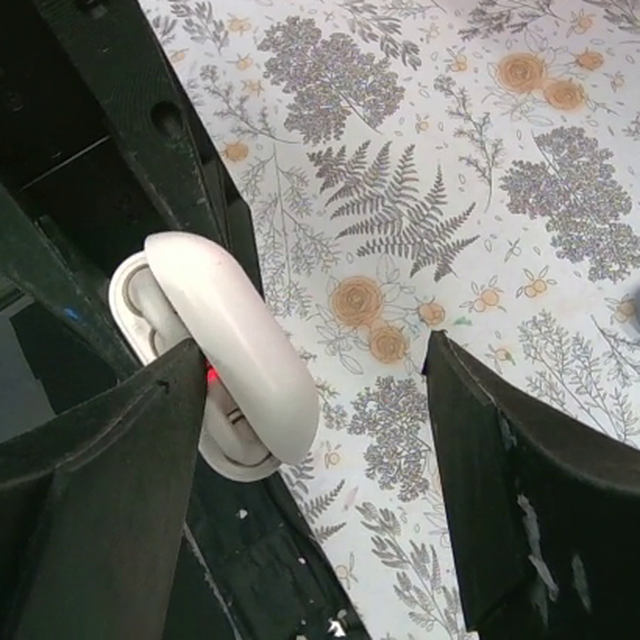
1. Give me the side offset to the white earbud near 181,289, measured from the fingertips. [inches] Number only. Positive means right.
-1.2
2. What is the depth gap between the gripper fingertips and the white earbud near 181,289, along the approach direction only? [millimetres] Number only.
7
